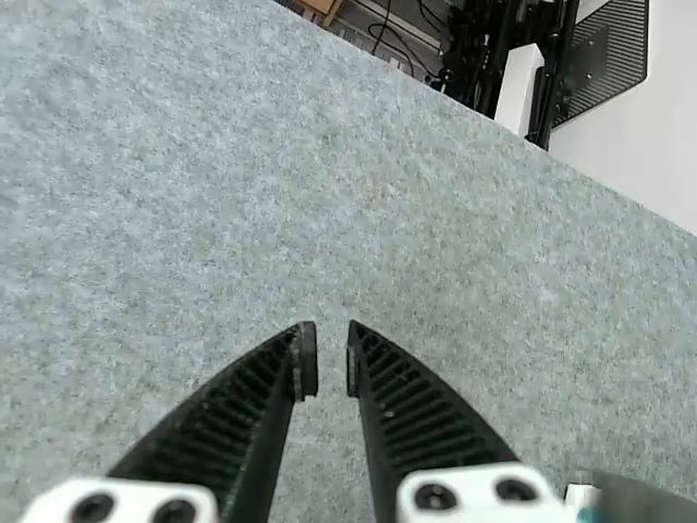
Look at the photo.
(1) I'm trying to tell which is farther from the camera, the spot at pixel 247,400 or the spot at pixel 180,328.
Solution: The more distant is the spot at pixel 180,328.
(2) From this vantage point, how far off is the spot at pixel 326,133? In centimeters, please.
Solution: About 31.6 centimetres.
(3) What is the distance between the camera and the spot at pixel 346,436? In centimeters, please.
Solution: Estimated at 27.8 centimetres.
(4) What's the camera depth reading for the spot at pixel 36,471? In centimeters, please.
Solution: Its depth is about 22.9 centimetres.
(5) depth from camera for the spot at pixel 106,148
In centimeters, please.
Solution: Its depth is about 27.2 centimetres.
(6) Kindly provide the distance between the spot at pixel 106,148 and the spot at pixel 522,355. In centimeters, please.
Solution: Approximately 28.3 centimetres.
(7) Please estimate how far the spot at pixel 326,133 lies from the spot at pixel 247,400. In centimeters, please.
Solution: Looks like 24.2 centimetres.
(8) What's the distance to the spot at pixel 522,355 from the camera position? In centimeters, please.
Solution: Somewhere near 32.8 centimetres.
